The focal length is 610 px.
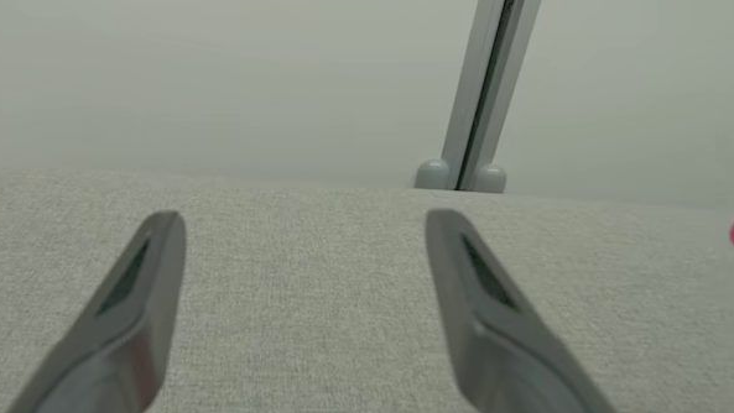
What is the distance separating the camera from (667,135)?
796 mm

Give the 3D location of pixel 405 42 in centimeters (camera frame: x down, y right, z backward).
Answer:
(-19.3, 4.6, -70.4)

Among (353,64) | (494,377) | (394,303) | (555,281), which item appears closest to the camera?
(494,377)

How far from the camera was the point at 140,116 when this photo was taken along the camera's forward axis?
2.330ft

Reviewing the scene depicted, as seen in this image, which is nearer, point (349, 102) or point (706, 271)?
point (706, 271)

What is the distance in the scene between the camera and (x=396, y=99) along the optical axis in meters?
0.740

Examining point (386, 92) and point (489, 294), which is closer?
point (489, 294)

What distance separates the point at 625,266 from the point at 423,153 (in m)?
0.435

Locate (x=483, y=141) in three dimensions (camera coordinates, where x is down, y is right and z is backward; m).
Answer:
(-0.085, 0.150, -0.786)

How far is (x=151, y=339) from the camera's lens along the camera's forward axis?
8.2 cm

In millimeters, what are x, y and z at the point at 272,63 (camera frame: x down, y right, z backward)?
(-169, -109, -696)

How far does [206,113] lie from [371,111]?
203mm

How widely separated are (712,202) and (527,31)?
376 millimetres

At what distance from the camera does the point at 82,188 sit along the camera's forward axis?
0.374 meters

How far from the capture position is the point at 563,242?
0.393 metres

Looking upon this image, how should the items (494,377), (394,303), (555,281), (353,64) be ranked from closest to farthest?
1. (494,377)
2. (394,303)
3. (555,281)
4. (353,64)

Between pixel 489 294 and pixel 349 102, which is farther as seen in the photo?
pixel 349 102

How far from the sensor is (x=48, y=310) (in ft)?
0.875

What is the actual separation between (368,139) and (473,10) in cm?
19.7

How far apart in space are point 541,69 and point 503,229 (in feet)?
1.316

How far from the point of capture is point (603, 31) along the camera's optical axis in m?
0.718

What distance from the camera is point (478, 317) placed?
0.081 m

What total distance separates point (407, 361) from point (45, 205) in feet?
0.772
